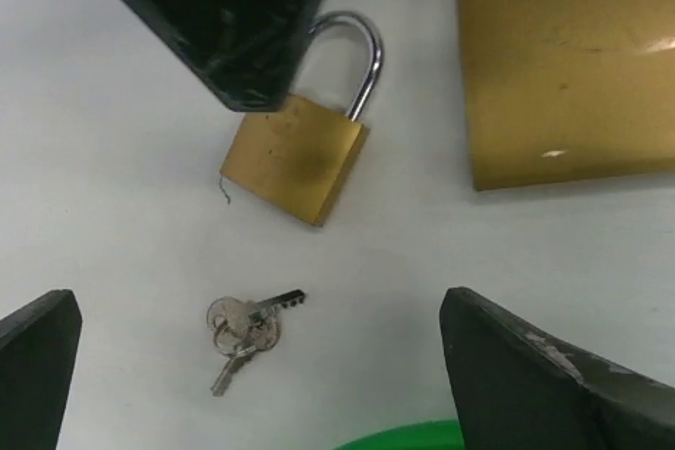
[INFO] the small brass padlock at (298,153) offset from the fingertips along pointing direction: 46 millimeters
[INFO] the small brass padlock at (298,153) lateral offset from the jaws: 10 millimeters right
